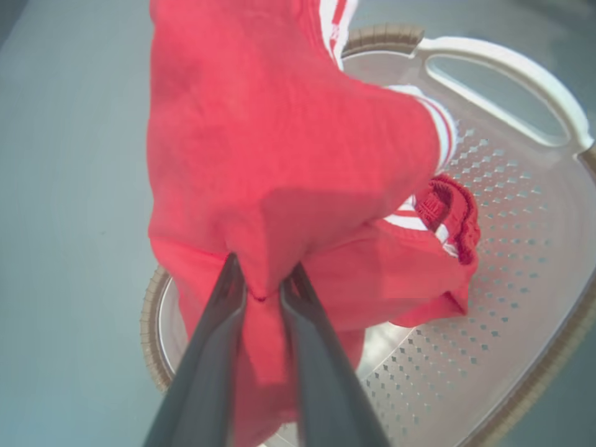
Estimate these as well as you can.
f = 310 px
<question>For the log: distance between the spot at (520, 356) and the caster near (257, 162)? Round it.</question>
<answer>no caster in view</answer>
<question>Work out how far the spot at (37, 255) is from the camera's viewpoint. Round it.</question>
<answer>16 inches</answer>
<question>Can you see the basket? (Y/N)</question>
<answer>Y</answer>
